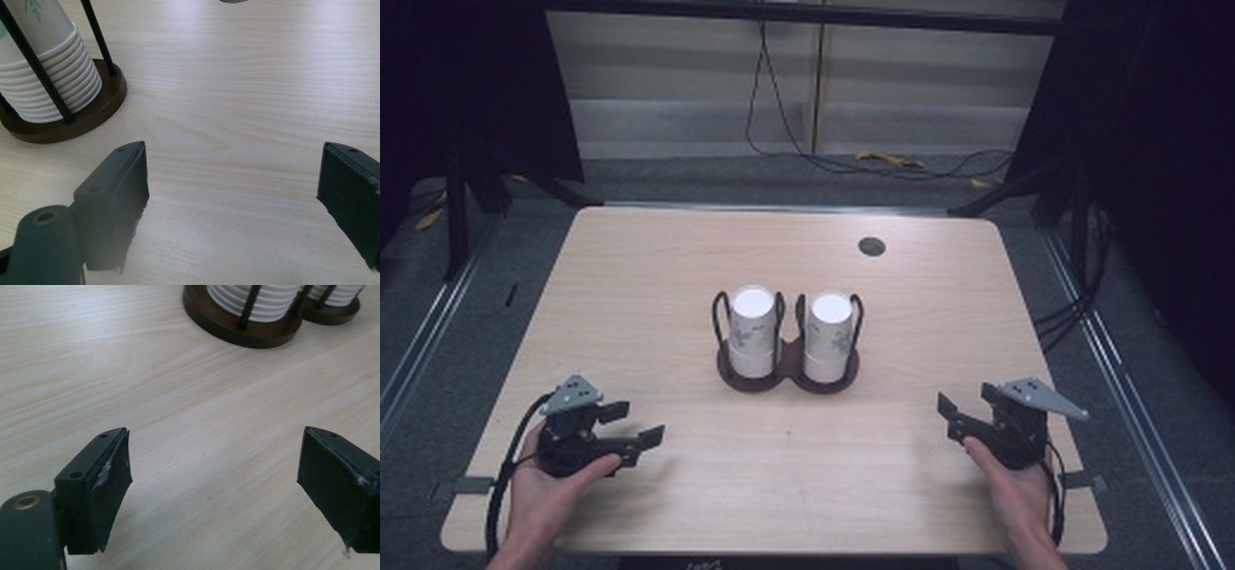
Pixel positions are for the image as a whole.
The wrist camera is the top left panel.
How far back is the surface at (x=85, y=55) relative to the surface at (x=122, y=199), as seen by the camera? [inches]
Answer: About 5.6 inches
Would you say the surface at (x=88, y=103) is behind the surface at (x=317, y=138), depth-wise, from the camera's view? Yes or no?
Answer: Yes
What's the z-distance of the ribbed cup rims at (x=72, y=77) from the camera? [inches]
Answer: About 8.1 inches
